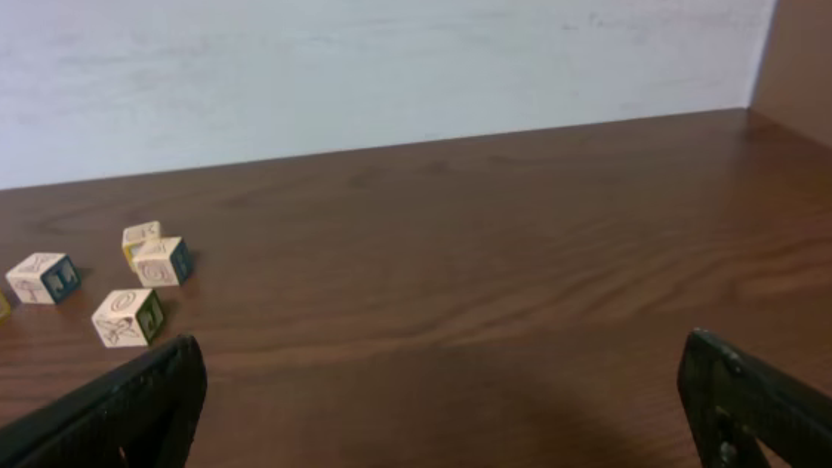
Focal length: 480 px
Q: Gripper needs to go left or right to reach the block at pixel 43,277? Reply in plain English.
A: Left, as far as I can tell.
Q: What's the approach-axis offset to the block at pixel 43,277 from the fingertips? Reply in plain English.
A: Estimated 236 mm.
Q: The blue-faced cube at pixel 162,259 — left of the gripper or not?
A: yes
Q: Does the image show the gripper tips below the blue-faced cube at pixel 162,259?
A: Yes.
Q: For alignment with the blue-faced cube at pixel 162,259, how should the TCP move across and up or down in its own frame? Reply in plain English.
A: Move the gripper 219 mm left and 132 mm down.
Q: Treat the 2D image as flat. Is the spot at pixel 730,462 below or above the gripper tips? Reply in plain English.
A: In the 2D image, the spot at pixel 730,462 is below the gripper tips.
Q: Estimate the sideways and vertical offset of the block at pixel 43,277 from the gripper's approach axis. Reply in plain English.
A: The sideways and vertical offset from the gripper's axis to the block at pixel 43,277 is 303 mm left and 137 mm down.
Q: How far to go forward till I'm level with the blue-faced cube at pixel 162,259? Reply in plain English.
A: Approximately 255 mm.
